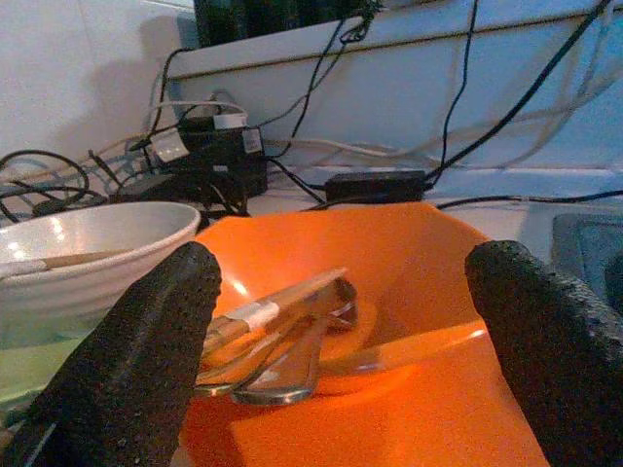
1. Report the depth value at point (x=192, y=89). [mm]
719 millimetres
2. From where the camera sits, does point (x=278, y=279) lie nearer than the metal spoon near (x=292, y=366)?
no
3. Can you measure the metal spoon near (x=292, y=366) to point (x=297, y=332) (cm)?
6.6 centimetres
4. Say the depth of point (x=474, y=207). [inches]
18.4 inches
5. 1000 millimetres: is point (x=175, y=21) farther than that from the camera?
no
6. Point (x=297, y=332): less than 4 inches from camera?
no
